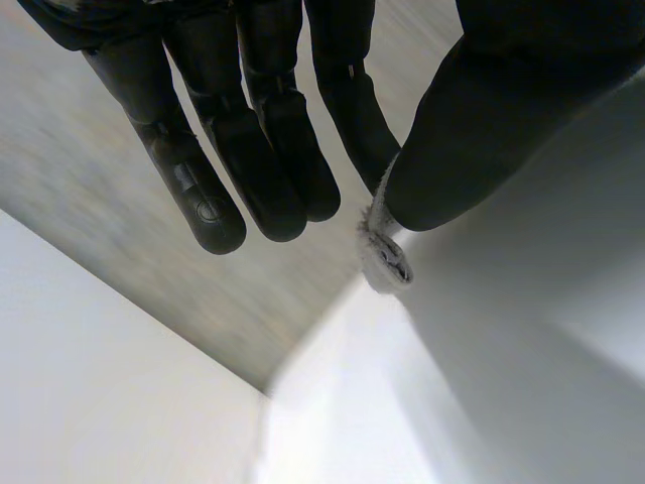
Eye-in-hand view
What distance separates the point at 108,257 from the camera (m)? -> Somewhere near 0.569 m.
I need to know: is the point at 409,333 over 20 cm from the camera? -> yes
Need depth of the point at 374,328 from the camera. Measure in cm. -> That's 43.5 cm.
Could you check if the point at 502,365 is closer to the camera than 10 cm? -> no
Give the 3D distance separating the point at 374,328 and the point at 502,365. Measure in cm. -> I'd say 20.0 cm.
